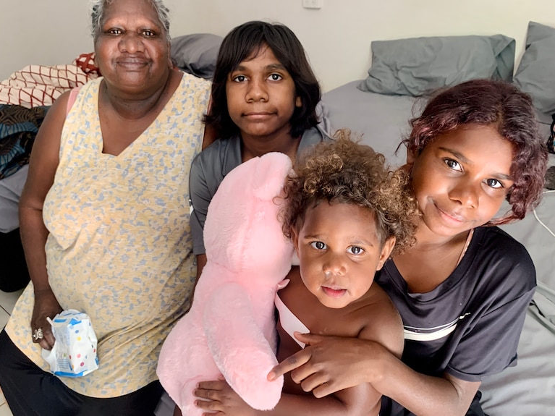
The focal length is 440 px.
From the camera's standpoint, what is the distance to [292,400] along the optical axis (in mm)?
775

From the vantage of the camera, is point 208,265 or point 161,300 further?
point 161,300

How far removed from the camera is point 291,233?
0.83 meters

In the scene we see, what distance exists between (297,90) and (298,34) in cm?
170

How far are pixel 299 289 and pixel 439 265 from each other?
0.89ft

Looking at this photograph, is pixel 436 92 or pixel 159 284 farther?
pixel 159 284

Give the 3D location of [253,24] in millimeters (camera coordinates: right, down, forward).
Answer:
(-59, -450, 1066)

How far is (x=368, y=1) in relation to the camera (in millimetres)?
2360

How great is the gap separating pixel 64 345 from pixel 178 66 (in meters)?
1.89

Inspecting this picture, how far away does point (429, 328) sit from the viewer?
0.83m

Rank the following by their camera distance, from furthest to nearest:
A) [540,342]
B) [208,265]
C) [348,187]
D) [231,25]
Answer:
[231,25] → [540,342] → [208,265] → [348,187]

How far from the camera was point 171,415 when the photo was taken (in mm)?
1082

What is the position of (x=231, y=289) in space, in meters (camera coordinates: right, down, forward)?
(-0.09, 0.15, 0.81)

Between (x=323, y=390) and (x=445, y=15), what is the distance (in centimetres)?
212

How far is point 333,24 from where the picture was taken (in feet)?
8.21

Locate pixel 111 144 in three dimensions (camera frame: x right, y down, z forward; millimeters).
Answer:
(-482, -185, 1252)

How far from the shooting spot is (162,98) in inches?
49.8

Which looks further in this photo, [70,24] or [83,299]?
[70,24]

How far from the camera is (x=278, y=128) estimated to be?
1081mm

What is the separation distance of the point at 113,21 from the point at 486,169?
1.00 meters

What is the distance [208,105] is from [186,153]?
152 millimetres

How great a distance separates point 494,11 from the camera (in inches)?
83.9

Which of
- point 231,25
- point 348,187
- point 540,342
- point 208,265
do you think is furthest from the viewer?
point 231,25
